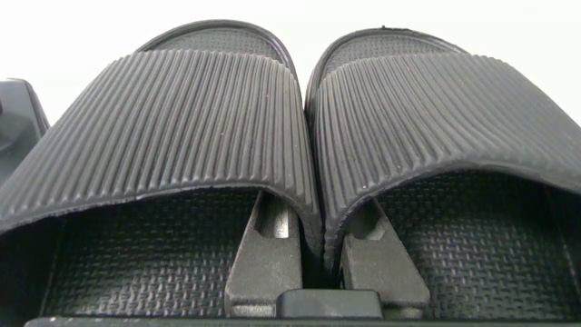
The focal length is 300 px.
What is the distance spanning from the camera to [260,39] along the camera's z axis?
15.4 centimetres

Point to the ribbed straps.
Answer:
(182, 117)

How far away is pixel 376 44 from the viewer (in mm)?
160
